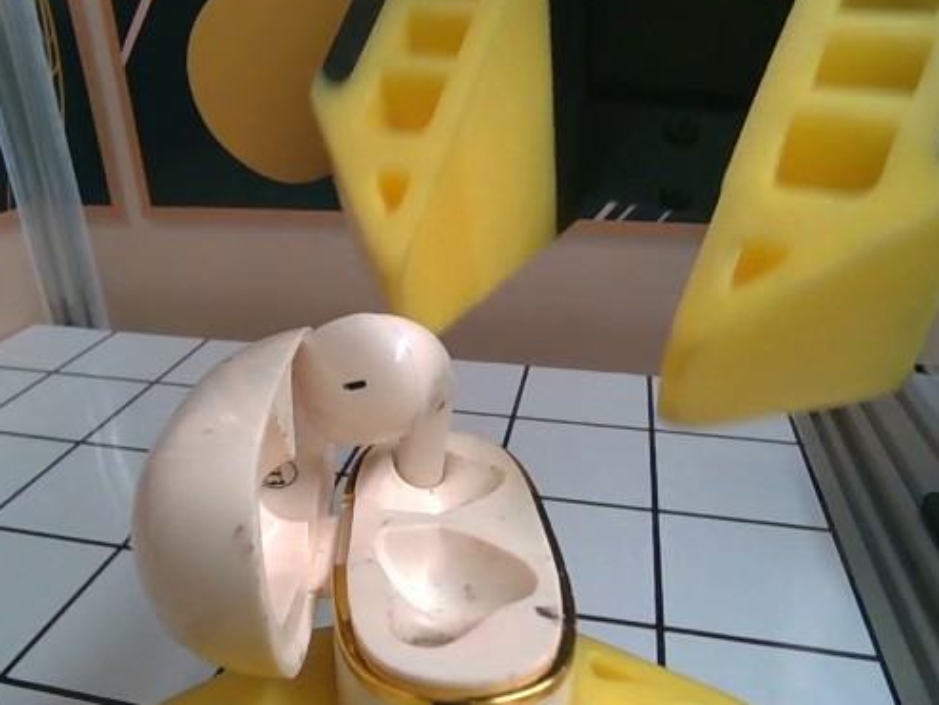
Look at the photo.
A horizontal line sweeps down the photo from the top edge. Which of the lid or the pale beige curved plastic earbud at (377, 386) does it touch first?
The pale beige curved plastic earbud
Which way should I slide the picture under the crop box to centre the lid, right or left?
Right
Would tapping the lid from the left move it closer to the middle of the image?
Yes
